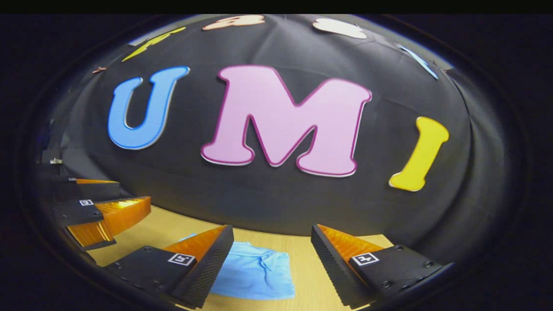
In the comparison between the point at (x=333, y=155) and the point at (x=174, y=201), the closer to the camera is the point at (x=333, y=155).
In this image, the depth of the point at (x=229, y=165) is roughly 34 centimetres.
The point at (x=174, y=201) and the point at (x=187, y=222) are 12 centimetres apart.
Of the point at (x=187, y=222) and the point at (x=230, y=175), the shallower in depth is the point at (x=230, y=175).
